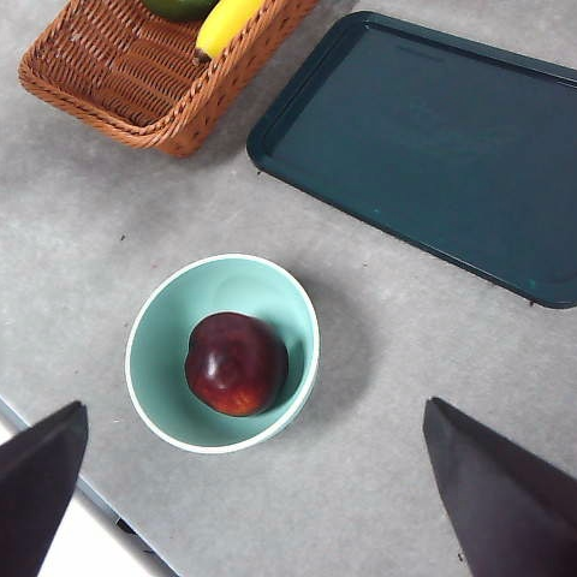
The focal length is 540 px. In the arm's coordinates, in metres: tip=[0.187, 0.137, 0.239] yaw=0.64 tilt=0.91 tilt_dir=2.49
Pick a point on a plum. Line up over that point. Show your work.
Plum: pixel (235, 362)
Where the gripper would land: (382, 513)
Error right in the picture ≈ -0.067 m
Error up in the picture ≈ 0.075 m
Picture right, in the arm's axes = (cos(yaw), sin(yaw)) = (cos(0.64), sin(0.64)) = (0.802, 0.597)
Picture up, in the arm's axes = (-sin(yaw), cos(yaw)) = (-0.597, 0.802)
Move = error right * picture right + error up * picture up = -0.067 * (0.802, 0.597) + 0.075 * (-0.597, 0.802) = (-0.099, 0.020) m
Target = tip + move = (0.187, 0.137) + (-0.099, 0.020) = (0.088, 0.157) m
Length of the move = sqrt((-0.099)^2 + 0.020^2) = 0.101 m
Lined up already (within 0.02 m)? 0.101 >= 0.02, so no
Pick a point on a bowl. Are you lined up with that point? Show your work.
Bowl: pixel (150, 325)
Where the gripper would land: (382, 513)
Error right in the picture ≈ -0.134 m
Error up in the picture ≈ 0.113 m
Picture right, in the arm's axes = (cos(yaw), sin(yaw)) = (cos(0.64), sin(0.64)) = (0.802, 0.597)
Picture up, in the arm's axes = (-sin(yaw), cos(yaw)) = (-0.597, 0.802)
Move = error right * picture right + error up * picture up = -0.134 * (0.802, 0.597) + 0.113 * (-0.597, 0.802) = (-0.175, 0.011) m
Target = tip + move = (0.187, 0.137) + (-0.175, 0.011) = (0.012, 0.148) m
Length of the move = sqrt((-0.175)^2 + 0.011^2) = 0.175 m
Lined up (within 0.02 m)? 0.175 >= 0.02, so no
